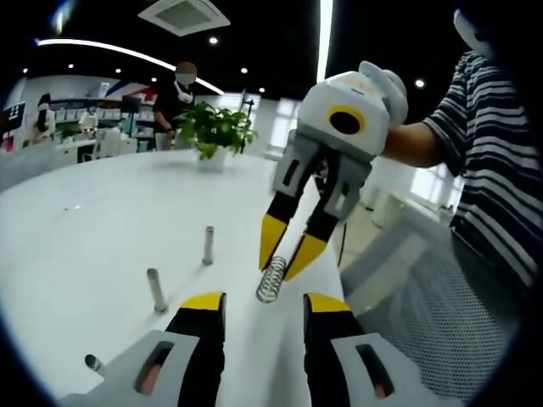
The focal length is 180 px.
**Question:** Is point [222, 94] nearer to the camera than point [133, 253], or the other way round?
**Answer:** point [133, 253]

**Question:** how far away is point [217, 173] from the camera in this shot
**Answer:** 799 mm

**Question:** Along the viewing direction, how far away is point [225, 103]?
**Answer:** 4406 mm

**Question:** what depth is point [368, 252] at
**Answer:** 264 mm

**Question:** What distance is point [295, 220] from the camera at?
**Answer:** 475 mm

